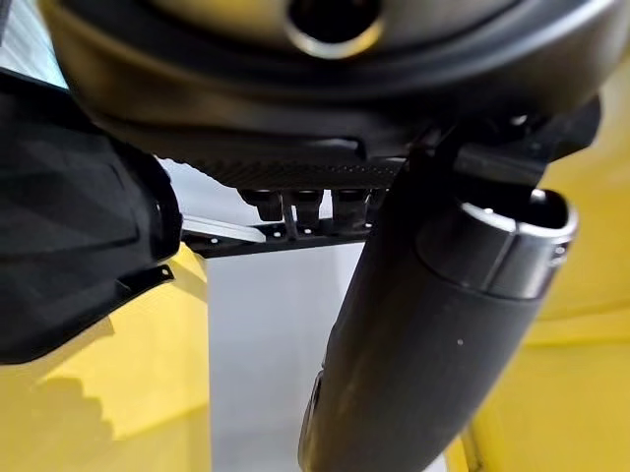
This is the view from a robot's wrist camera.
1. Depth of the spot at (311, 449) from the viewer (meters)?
0.092 meters
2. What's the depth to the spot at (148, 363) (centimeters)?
14.4 centimeters
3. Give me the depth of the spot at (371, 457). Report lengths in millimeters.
78 millimeters
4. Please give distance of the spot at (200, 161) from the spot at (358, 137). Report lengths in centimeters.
3.8 centimeters
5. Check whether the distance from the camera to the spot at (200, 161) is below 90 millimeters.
yes
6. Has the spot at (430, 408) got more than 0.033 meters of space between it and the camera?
yes
